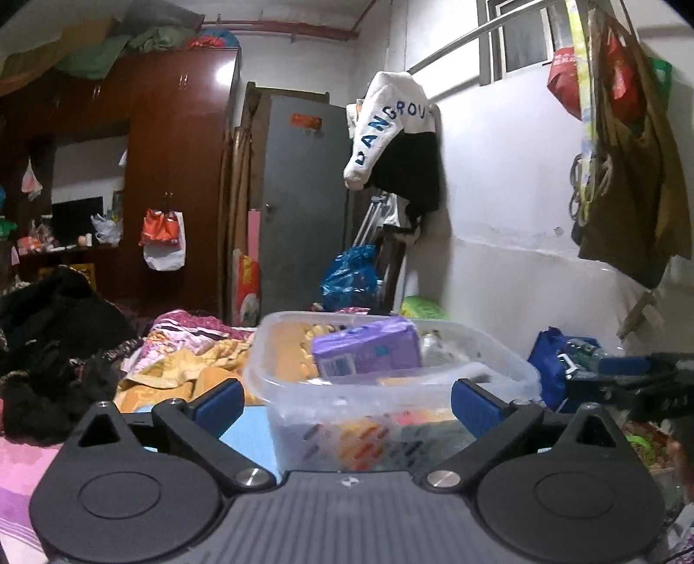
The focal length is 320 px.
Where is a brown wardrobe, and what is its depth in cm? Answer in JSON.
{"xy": [169, 100], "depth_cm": 175.2}
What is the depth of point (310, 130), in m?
2.414
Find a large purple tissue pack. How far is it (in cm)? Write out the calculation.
Pixel: (386, 345)
Edge pixels: (312, 354), (418, 341)
Apparent span = √((418 - 312)² + (354 - 341)²) = 107 px
Actual span ≈ 11.8 cm
Depth = focal length × actual span / apparent span = 320 × 11.8 / 107 = 35.3 cm
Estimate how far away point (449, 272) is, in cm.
136.7
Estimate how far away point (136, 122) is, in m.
1.724
